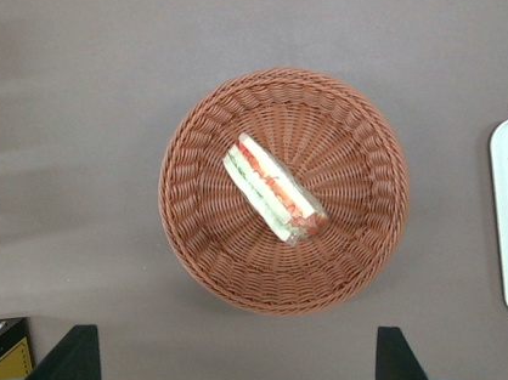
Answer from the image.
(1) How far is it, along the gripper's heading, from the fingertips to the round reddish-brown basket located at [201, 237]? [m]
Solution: I'd say 0.423 meters.
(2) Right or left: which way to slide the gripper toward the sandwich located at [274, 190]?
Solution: For the sandwich located at [274, 190], it's right.
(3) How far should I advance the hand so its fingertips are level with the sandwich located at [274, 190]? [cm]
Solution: Around 34.7 centimeters forward.
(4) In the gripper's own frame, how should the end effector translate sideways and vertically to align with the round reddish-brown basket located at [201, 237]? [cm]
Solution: The gripper should go 8.1 centimeters left and 8.8 centimeters down.
